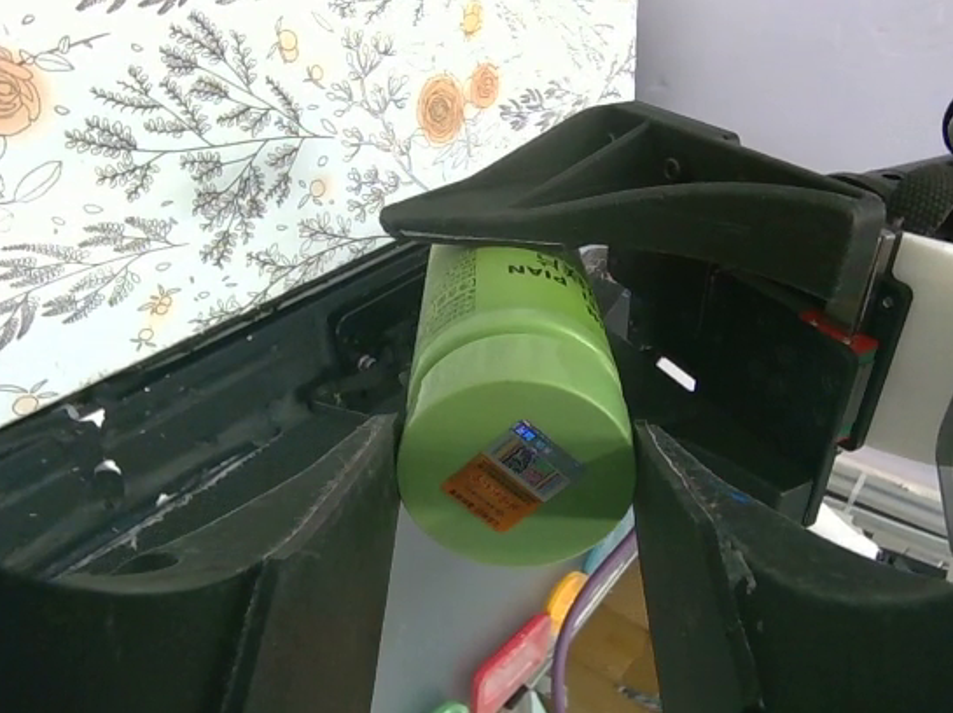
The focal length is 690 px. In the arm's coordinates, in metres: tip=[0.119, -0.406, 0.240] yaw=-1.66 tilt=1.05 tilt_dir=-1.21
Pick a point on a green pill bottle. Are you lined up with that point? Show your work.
Green pill bottle: pixel (514, 458)
Going straight down, the gripper lands at: (37, 256)
Gap right in the picture ≈ -0.011 m (as if seen from straight overhead; perspective puts the point's pixel right of the landing spot)
Gap up in the picture ≈ 0.005 m (as if seen from straight overhead; perspective puts the point's pixel below the landing spot)
Picture right, in the arm's axes = (cos(yaw), sin(yaw)) = (cos(-1.66), sin(-1.66)) = (-0.089, -0.996)
Picture up, in the arm's axes = (-sin(yaw), cos(yaw)) = (0.996, -0.089)
Move = gap right × picture right + gap up × picture up = -0.011 × (-0.089, -0.996) + 0.005 × (0.996, -0.089) = (0.006, 0.011) m
Target = tip + move = (0.119, -0.406) + (0.006, 0.011) = (0.125, -0.395) m
Distance to move = √(0.006² + 0.011²) = 0.013 m
Lined up (within 0.02 m)? 0.013 < 0.02, so yes
